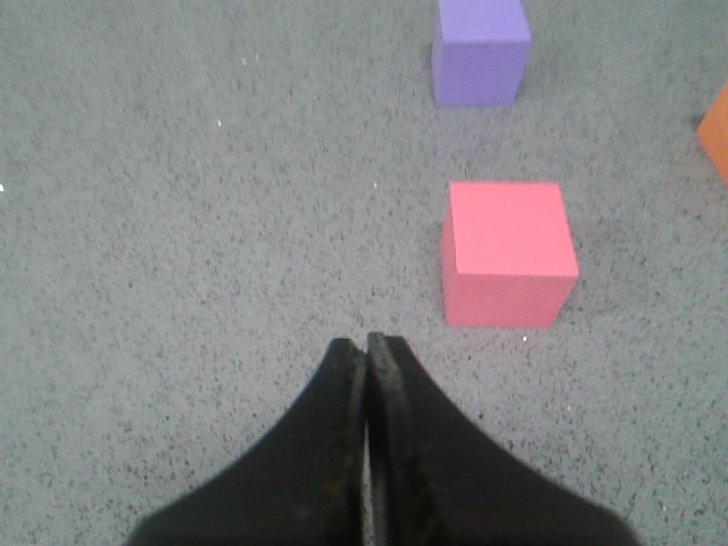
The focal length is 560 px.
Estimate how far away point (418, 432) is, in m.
0.08
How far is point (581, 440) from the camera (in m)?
0.29
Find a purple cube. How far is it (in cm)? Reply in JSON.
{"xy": [481, 46], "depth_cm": 39.0}
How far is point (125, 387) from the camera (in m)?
0.31
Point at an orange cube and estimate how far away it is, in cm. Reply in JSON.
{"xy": [711, 145], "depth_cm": 39.7}
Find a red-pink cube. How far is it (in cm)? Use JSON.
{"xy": [509, 258], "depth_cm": 28.3}
